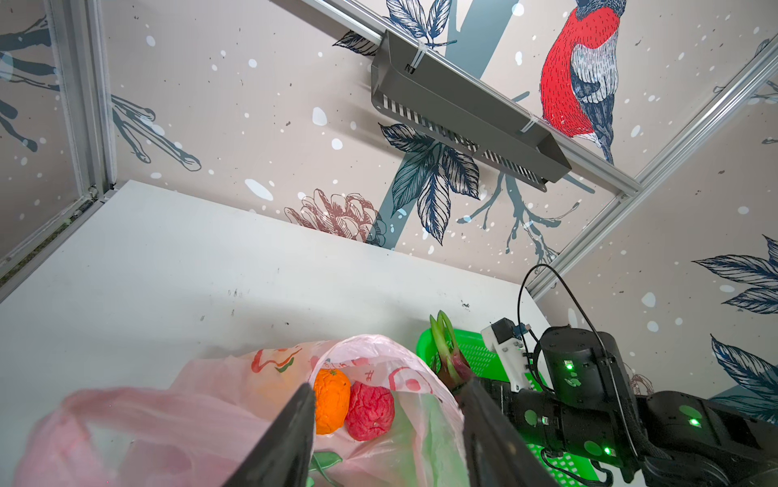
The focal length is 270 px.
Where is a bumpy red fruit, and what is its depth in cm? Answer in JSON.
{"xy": [371, 404], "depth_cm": 36.5}
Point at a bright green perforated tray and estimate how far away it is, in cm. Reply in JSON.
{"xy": [482, 359], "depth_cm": 52.5}
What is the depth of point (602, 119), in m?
0.655
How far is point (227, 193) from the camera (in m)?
0.601
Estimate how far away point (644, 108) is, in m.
0.651
